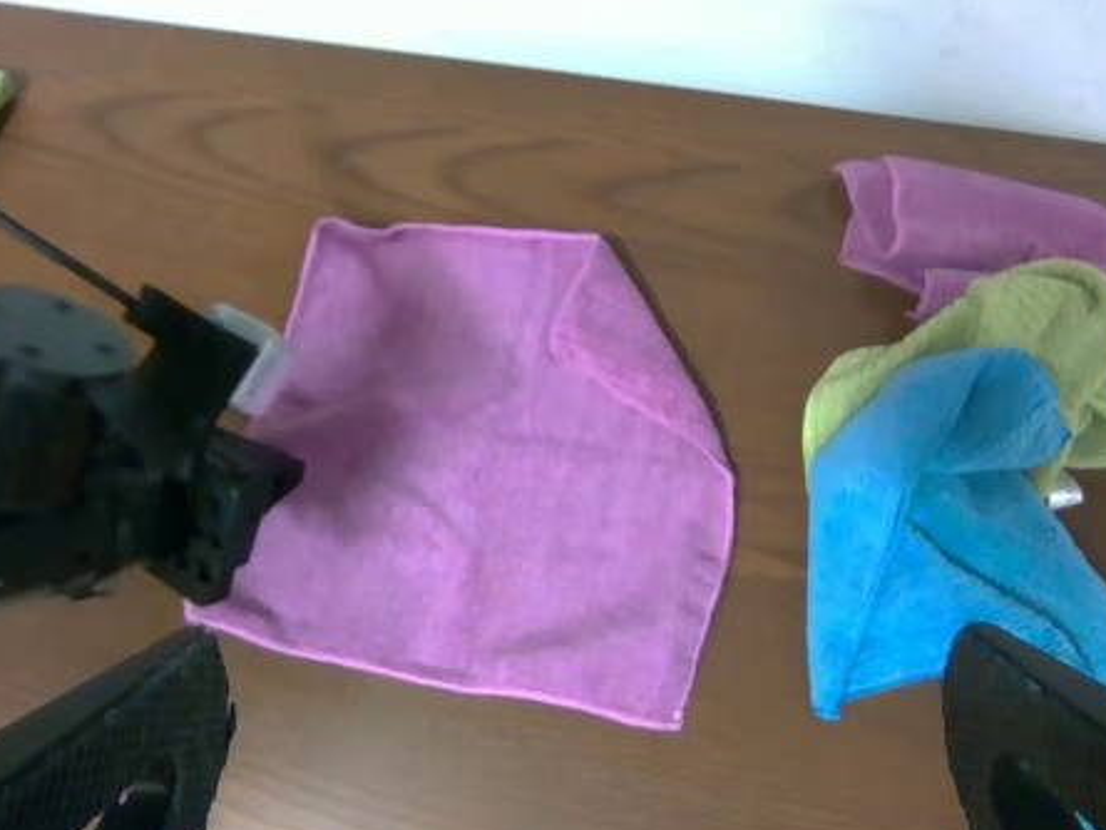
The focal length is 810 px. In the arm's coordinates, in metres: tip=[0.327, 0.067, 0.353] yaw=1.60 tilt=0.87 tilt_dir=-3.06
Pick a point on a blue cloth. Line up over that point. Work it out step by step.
Blue cloth: at (943, 550)
Where the gripper would land: (614, 754)
Offset right in the image ≈ 0.173 m
Offset up in the image ≈ 0.098 m
Image right, in the arm's axes = (cos(yaw), sin(yaw)) = (cos(1.60), sin(1.60)) = (-0.029, 1.000)
Image up, in the arm's axes = (-sin(yaw), cos(yaw)) = (-1.000, -0.029)
Move = offset right * image right + offset up * image up = 0.173 * (-0.029, 1.000) + 0.098 * (-1.000, -0.029) = (-0.103, 0.170) m
Target = tip + move = (0.327, 0.067) + (-0.103, 0.170) = (0.224, 0.237) m
Length of the move = sqrt((-0.103)^2 + 0.170^2) = 0.199 m
Lined up already (within 0.02 m)? 0.199 >= 0.02, so no
